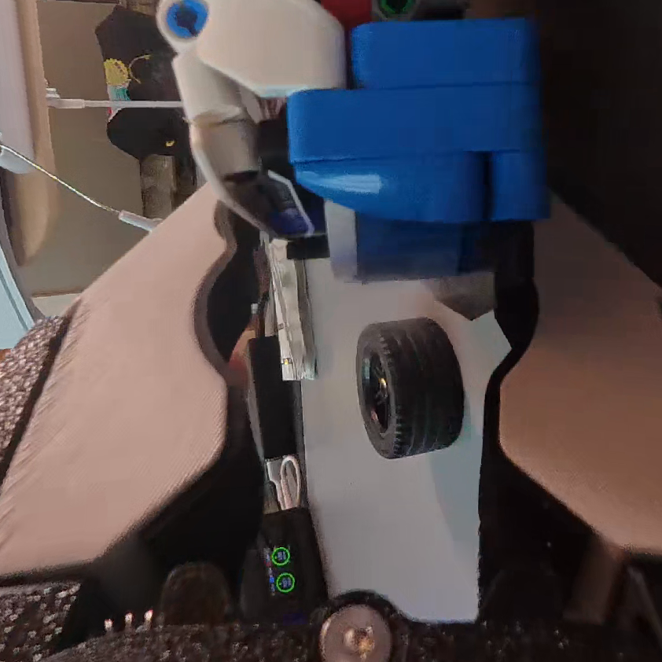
* **the toy car at (x=418, y=127) camera range:** 73 mm
* **depth at the point at (x=479, y=638):** 55 mm
* **more distant of the point at (x=1, y=61) / the white bench at (x=402, y=544):** The point at (x=1, y=61)
* **the point at (x=609, y=72) camera distance:** 109 mm
* **the point at (x=76, y=150) distance from viewpoint:** 3734 mm
* **the point at (x=486, y=33)-to-point at (x=34, y=195) depth gap:** 287 mm
